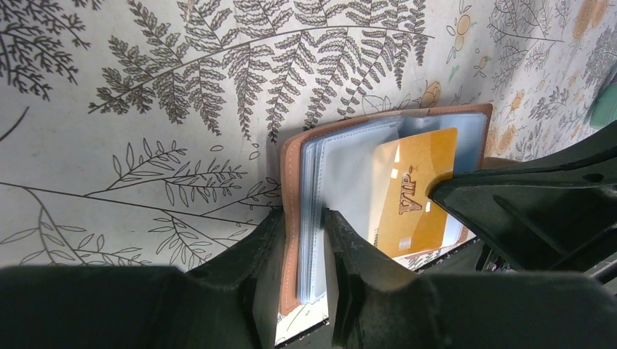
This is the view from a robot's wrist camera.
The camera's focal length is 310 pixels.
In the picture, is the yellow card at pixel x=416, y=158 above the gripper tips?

yes

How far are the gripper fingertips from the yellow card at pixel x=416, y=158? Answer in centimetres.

7.2

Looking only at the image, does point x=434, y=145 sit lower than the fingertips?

no

